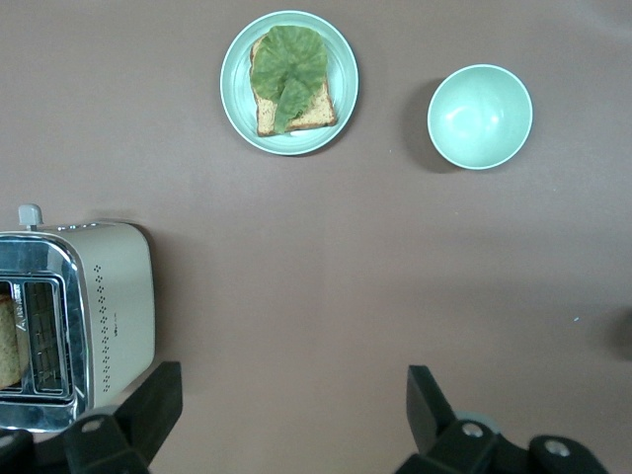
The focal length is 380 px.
The camera is separated from the toaster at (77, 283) by 44.0 centimeters.
The left-right offset of the toaster with respect to the end effector is 27.0 centimeters to the left.
